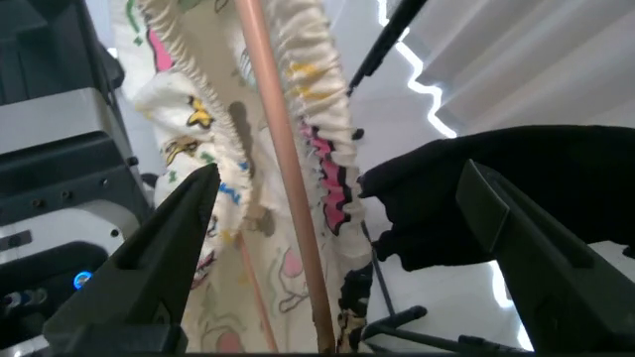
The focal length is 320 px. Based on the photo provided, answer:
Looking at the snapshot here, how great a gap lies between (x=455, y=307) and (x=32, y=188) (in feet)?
4.296

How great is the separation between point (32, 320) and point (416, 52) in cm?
164.0

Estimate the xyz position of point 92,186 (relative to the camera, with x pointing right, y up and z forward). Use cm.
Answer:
(-23.6, -1.1, 33.7)

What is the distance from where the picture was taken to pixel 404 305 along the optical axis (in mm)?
1188

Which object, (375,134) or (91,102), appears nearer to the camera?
(91,102)

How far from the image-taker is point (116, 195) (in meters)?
0.339

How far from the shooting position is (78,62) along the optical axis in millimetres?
343

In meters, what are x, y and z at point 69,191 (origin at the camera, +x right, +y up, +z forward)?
(-0.256, -0.016, 0.332)

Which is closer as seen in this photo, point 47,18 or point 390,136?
point 47,18

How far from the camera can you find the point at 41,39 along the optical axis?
342 mm

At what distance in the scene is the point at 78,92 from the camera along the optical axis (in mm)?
331

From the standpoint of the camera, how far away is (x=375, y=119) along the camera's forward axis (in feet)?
4.645

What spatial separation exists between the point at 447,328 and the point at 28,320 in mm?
1245

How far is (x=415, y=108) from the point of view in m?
1.473

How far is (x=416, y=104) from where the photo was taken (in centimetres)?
148.0

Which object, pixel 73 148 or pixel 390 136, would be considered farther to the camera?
pixel 390 136

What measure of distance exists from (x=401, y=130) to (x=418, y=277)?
62.5cm

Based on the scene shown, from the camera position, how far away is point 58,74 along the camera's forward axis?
336mm

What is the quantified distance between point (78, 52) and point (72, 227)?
0.622 feet

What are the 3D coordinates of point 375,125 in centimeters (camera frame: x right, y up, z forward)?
(26.4, 22.5, 140.8)

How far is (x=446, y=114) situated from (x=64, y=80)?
143.8 centimetres
